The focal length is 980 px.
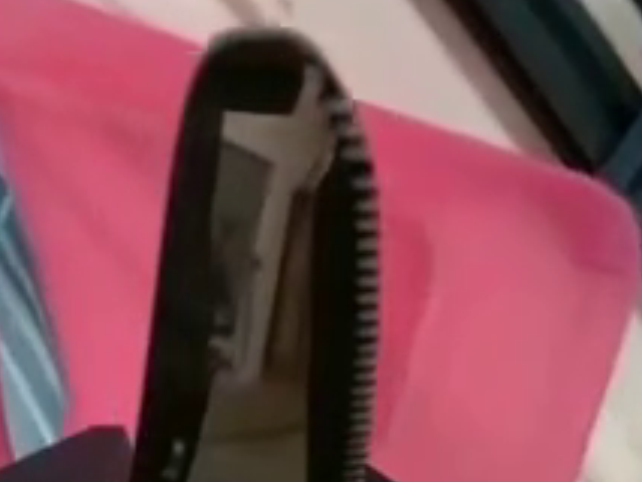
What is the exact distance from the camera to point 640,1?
1.110 feet

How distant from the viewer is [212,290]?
7.2cm

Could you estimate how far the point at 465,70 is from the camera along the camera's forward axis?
0.945 ft

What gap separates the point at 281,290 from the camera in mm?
72

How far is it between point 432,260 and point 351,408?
21.3 cm

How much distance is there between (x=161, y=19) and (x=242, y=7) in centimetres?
2.2

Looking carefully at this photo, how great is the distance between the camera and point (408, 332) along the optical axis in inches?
11.13

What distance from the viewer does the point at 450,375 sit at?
0.924 feet

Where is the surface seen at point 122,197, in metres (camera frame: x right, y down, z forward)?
(-0.052, -0.011, 0.251)

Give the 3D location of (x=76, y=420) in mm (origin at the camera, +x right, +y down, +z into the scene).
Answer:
(-64, 47, 247)

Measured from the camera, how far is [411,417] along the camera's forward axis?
280mm

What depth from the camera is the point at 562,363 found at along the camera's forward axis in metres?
0.249

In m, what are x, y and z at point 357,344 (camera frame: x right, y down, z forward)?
(0.002, 0.007, 0.069)

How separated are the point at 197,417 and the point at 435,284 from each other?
0.212 m

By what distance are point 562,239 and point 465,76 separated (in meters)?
0.062

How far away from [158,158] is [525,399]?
0.374ft

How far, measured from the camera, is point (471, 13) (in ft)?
0.944
